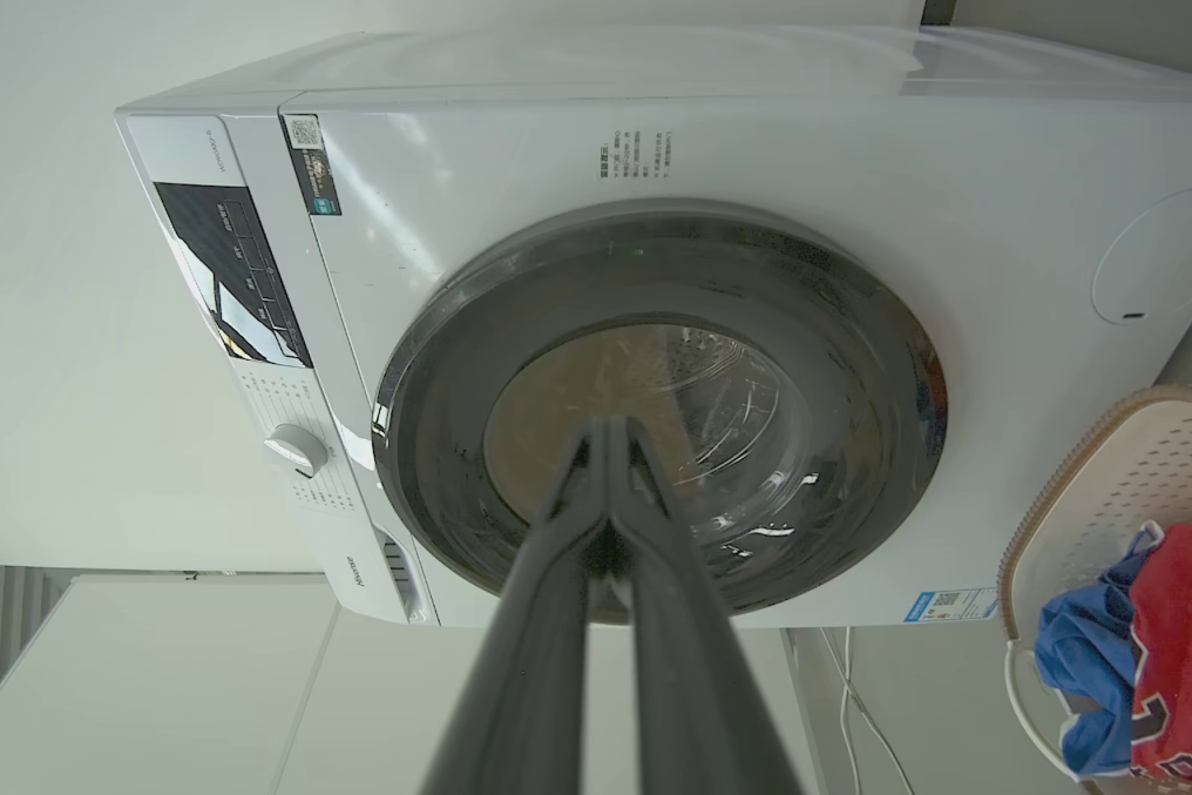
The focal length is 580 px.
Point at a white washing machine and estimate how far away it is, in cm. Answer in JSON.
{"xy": [482, 240], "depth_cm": 41.3}
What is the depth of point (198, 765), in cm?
111.2
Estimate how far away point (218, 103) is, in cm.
37.2
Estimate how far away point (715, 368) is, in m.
0.526
